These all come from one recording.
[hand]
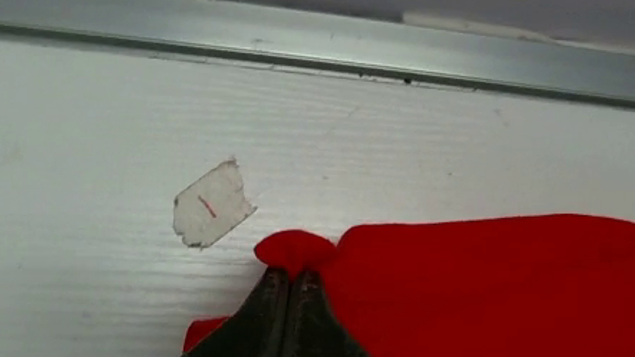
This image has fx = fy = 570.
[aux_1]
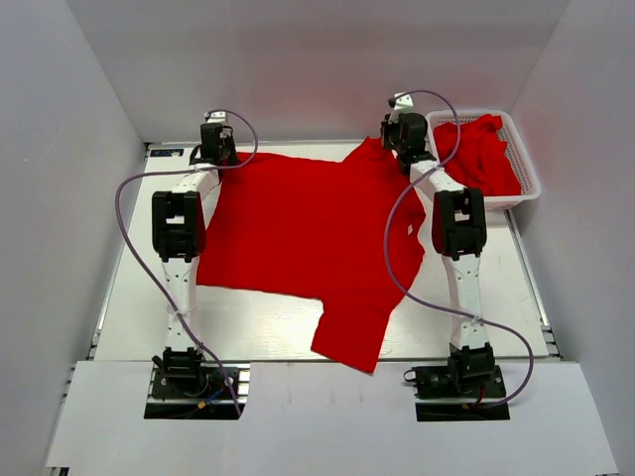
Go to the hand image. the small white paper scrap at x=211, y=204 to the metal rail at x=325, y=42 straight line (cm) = 7.5
